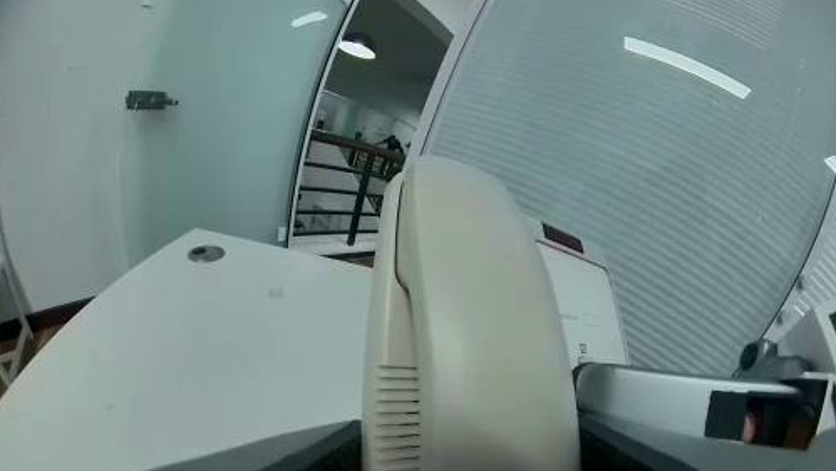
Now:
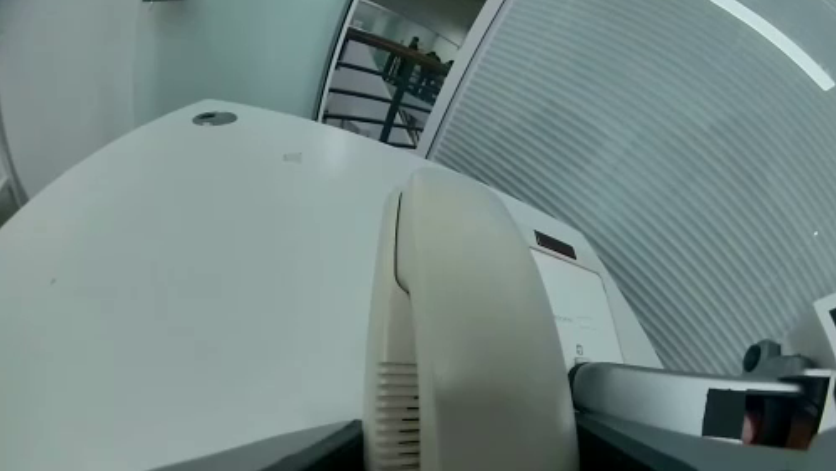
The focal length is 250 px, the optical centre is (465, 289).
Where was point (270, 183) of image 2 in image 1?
[262, 321]
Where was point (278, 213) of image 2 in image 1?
[273, 348]
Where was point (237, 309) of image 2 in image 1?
[257, 425]
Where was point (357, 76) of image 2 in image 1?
[325, 173]
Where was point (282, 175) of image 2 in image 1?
[270, 312]
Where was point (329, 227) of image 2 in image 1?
[311, 355]
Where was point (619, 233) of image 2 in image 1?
hidden
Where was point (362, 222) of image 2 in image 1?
[335, 346]
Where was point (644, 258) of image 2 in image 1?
hidden
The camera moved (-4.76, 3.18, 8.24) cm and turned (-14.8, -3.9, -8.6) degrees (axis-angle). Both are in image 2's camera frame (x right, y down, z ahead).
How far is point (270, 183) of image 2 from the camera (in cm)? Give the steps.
Same point in image 1: (262, 321)
Lens distortion: too large to triangulate
Depth: about 18.7 cm
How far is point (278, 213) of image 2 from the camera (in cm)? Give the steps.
Same point in image 1: (273, 348)
Lens distortion: too large to triangulate
Depth: about 17.1 cm
